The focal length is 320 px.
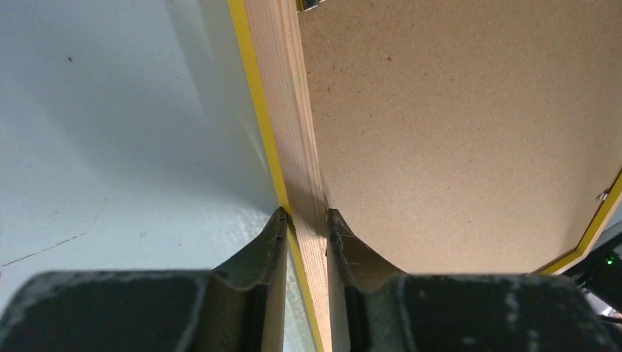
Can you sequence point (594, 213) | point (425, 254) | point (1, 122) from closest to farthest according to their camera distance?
point (1, 122)
point (425, 254)
point (594, 213)

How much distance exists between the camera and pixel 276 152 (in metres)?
0.127

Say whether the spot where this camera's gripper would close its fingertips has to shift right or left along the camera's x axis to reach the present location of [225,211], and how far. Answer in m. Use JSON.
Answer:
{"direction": "left", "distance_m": 0.038}

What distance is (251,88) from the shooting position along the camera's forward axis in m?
0.115

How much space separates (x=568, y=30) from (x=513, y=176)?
0.309 ft

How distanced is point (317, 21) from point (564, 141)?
21.4 cm

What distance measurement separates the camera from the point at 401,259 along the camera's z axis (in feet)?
0.708

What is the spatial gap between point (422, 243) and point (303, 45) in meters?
0.158

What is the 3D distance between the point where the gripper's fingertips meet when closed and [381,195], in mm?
45

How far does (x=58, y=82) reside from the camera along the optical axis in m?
0.092

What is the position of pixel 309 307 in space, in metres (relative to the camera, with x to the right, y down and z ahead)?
(-0.002, 0.078, 0.186)

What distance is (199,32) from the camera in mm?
100

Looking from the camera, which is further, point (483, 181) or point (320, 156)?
point (483, 181)

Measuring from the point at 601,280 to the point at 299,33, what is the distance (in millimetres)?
555

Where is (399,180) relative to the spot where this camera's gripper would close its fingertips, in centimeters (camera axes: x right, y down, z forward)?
(4.8, -1.7, 2.3)

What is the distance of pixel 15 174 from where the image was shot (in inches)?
3.92

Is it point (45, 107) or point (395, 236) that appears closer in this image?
point (45, 107)

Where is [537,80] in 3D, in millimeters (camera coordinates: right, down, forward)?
(127, -55, 178)

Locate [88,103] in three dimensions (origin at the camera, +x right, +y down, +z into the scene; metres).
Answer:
(-0.070, -0.023, 0.098)

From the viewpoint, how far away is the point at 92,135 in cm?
10.3

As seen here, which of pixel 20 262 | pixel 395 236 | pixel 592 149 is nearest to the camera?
pixel 20 262

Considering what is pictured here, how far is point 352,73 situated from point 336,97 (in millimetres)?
11

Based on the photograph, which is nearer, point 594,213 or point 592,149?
point 592,149

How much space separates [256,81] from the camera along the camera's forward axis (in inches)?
4.42

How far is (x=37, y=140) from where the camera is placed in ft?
0.318

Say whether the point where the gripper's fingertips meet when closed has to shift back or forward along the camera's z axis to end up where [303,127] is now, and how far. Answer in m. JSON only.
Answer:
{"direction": "back", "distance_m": 0.025}

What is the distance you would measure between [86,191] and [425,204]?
0.559ft
